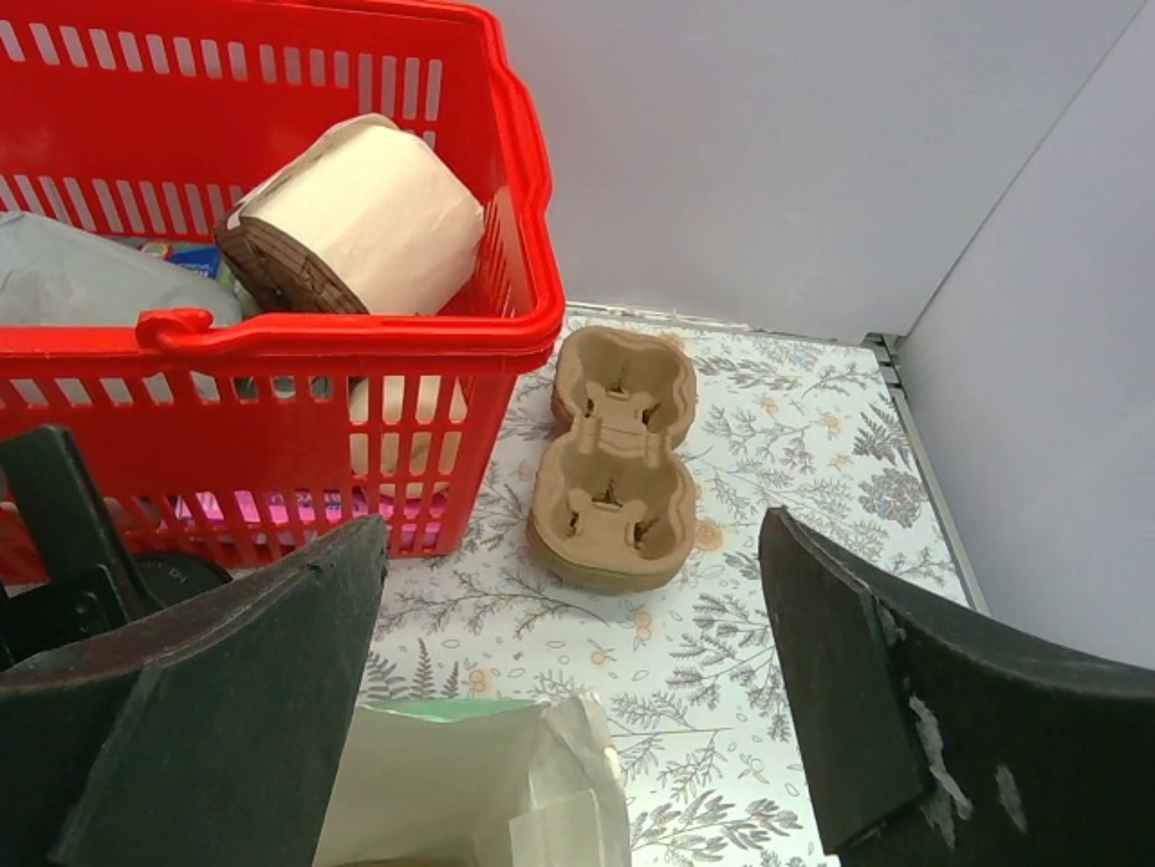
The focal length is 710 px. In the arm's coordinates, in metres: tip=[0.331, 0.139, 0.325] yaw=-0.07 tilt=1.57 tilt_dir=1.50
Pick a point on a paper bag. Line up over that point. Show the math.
Paper bag: at (475, 795)
Where the gripper would land: (491, 835)
Error right in the image ~ -0.012 m
Error up in the image ~ -0.012 m (measured parallel to the ground, though from here the point appears above the landing spot)
Image right, in the arm's axes = (cos(yaw), sin(yaw)) = (cos(-0.07), sin(-0.07)) = (0.998, -0.070)
Image up, in the arm's axes = (-sin(yaw), cos(yaw)) = (0.070, 0.998)
Move = error right * image right + error up * image up = -0.012 * (0.998, -0.070) + (-0.012) * (0.070, 0.998) = (-0.013, -0.011) m
New position = tip + move = (0.331, 0.139) + (-0.013, -0.011) = (0.318, 0.128) m
Distance to move = sqrt((-0.013)**2 + (-0.011)**2) = 0.017 m
Already lined up (within 0.02 m)? 0.017 < 0.02, so yes
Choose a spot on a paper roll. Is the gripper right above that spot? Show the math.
Paper roll: at (394, 383)
Where the gripper would land: (491, 835)
Error right in the image ~ -0.065 m
Error up in the image ~ 0.136 m
Image right, in the arm's axes = (cos(yaw), sin(yaw)) = (cos(-0.07), sin(-0.07)) = (0.998, -0.070)
Image up, in the arm's axes = (-sin(yaw), cos(yaw)) = (0.070, 0.998)
Move = error right * image right + error up * image up = -0.065 * (0.998, -0.070) + 0.136 * (0.070, 0.998) = (-0.055, 0.140) m
New position = tip + move = (0.331, 0.139) + (-0.055, 0.140) = (0.276, 0.279) m
Distance to move = sqrt((-0.055)**2 + 0.140**2) = 0.150 m
Lined up (within 0.02 m)? 0.150 >= 0.02, so no
